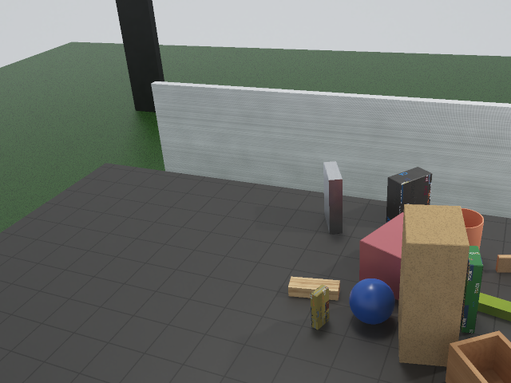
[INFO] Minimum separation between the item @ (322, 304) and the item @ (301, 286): 37 mm
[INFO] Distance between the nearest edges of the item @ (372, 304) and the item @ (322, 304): 26 mm
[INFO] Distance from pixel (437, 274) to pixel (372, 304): 118 mm
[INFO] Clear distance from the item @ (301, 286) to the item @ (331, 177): 140 mm
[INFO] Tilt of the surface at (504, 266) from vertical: 0°
